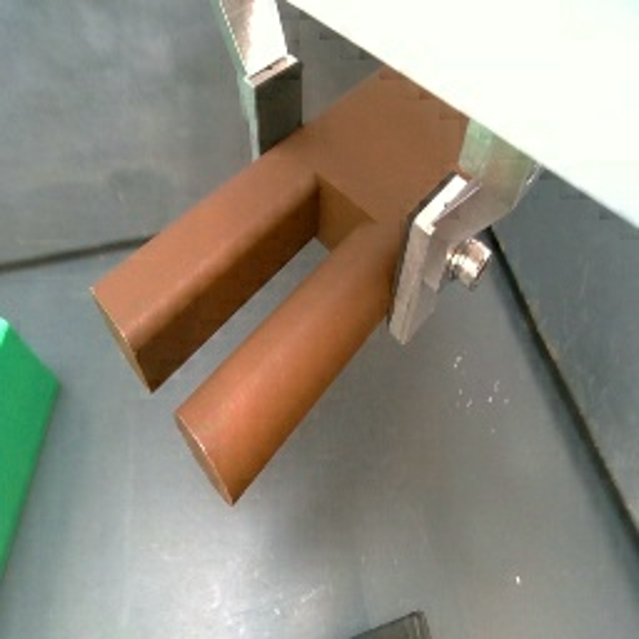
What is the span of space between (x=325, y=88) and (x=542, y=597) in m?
0.26

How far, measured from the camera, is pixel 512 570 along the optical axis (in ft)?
0.63

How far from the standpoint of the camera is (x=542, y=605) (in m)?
0.18

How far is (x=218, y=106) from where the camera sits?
267 mm

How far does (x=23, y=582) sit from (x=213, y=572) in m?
0.09

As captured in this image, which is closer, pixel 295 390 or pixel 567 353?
pixel 295 390

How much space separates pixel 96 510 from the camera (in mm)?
204

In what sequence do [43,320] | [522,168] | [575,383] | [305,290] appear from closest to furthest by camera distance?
[522,168], [305,290], [575,383], [43,320]

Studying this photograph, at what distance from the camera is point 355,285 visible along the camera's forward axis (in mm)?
130

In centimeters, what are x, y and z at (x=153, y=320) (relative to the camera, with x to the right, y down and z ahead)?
(-4.9, 0.0, 12.0)

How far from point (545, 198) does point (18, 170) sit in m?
0.35

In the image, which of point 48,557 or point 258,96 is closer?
point 258,96

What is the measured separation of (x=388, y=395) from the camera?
23.2cm

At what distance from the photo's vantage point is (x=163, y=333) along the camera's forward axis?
0.12 m

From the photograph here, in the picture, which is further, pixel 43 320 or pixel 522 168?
pixel 43 320

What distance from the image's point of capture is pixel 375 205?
146 millimetres

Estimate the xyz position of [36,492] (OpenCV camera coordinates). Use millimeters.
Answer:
(-149, 69, 208)

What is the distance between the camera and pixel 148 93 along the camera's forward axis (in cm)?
26.0

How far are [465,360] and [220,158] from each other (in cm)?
19.3

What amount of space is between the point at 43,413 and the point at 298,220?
0.18m

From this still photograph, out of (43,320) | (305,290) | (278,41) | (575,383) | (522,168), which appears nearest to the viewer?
(522,168)

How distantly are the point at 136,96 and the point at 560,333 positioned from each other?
292 mm

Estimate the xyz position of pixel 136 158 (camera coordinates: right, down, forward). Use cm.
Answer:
(-12.1, -8.4, 26.6)
